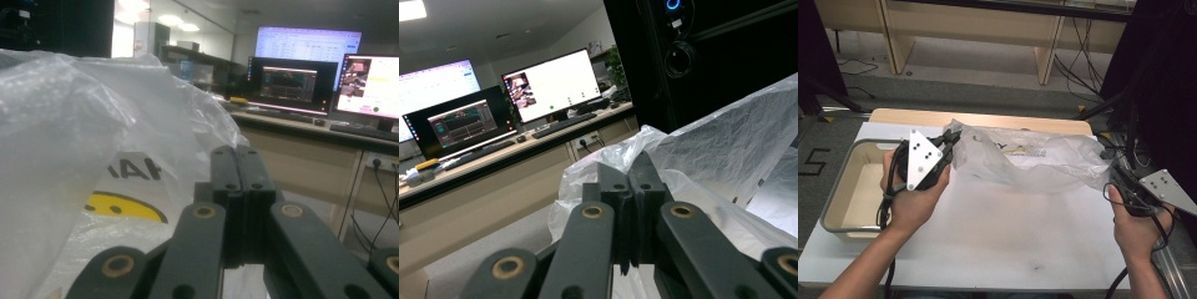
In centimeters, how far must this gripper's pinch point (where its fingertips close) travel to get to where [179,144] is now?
4.8

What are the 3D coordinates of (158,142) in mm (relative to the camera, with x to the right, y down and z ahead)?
(-23, -4, 155)

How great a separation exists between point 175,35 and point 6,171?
555.3 cm

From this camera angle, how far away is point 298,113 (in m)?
1.909

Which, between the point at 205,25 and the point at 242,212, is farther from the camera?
the point at 205,25

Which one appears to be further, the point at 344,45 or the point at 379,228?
the point at 344,45

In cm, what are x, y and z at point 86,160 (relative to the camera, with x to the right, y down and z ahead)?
(-6.0, 0.6, 14.5)

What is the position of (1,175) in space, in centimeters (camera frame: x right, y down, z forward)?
(-8.9, 1.1, 12.4)

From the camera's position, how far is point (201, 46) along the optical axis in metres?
5.176

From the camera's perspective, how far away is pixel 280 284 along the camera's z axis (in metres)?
0.068

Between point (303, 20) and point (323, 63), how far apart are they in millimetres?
3429

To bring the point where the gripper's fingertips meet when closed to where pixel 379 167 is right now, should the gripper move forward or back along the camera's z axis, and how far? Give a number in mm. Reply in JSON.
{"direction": "forward", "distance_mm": 1282}

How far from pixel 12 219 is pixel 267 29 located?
16.856 feet

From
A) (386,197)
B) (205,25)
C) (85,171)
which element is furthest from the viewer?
(205,25)

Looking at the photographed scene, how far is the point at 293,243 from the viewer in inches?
2.29

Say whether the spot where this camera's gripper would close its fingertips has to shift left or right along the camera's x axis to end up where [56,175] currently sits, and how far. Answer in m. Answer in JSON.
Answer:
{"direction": "left", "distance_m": 0.085}

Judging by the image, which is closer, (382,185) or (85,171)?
(85,171)

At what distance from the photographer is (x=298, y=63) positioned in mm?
1833

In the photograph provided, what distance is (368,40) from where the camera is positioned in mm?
4436

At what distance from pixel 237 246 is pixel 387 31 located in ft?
18.419

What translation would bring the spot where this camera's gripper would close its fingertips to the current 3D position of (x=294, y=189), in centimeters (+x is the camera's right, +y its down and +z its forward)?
(59.9, 25.3, 160.2)

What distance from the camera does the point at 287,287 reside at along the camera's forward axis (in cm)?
6.4

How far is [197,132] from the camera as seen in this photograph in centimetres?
15.1

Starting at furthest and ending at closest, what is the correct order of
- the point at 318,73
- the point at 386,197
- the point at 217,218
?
the point at 318,73 > the point at 386,197 > the point at 217,218

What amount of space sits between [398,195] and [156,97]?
163.5 cm

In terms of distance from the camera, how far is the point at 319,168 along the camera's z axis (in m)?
1.600

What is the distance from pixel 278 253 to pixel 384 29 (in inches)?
220.90
